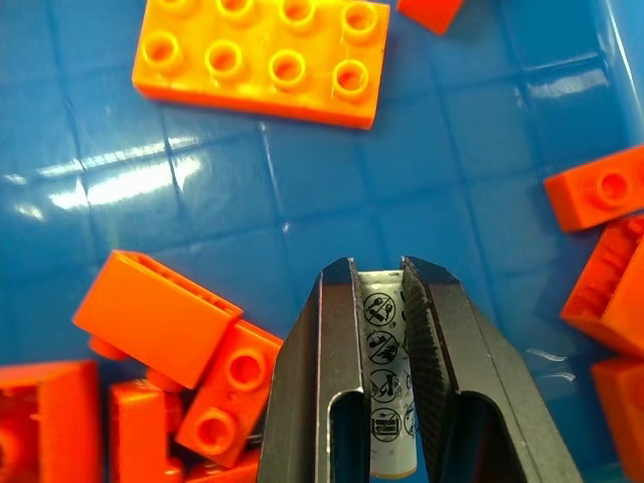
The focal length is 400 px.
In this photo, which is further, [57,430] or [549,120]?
[549,120]

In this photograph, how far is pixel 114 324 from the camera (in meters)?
0.093

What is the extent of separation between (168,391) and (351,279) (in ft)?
0.171

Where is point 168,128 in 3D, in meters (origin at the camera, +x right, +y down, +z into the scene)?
(-0.041, -0.032, 0.111)

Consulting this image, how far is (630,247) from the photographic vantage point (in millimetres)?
103

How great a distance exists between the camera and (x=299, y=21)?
0.104 metres

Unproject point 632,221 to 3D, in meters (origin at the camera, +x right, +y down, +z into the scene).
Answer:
(0.084, -0.005, 0.104)

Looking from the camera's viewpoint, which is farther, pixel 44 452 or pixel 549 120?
pixel 549 120

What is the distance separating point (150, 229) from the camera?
4.28 inches

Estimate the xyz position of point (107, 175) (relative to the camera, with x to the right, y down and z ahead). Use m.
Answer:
(-0.059, -0.018, 0.110)

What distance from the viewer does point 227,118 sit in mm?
110

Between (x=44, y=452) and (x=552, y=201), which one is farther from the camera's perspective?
(x=552, y=201)

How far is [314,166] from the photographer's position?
0.362 feet

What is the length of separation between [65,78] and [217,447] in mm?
108

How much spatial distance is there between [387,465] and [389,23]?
0.384 ft

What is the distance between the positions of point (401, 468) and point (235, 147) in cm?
9.1

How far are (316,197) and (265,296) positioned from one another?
0.030 m

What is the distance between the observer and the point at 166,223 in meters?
0.109

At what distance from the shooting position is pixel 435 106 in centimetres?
11.4

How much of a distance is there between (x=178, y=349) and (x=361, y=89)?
0.080 meters

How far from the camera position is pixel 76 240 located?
108 millimetres
